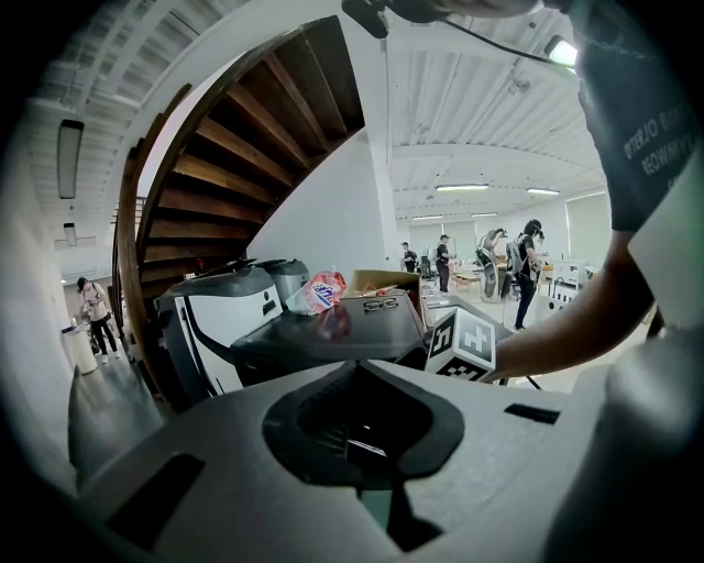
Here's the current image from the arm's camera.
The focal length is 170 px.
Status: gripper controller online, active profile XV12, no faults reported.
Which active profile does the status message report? The active profile is XV12.
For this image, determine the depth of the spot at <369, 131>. About 4.5 feet
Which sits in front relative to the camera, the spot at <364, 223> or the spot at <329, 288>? The spot at <329, 288>
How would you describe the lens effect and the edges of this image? Fisheye distortion with dark corners
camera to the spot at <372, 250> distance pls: About 5.9 feet
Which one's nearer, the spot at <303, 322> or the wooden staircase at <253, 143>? The spot at <303, 322>
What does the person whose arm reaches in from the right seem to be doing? Handling a patterned marker cube
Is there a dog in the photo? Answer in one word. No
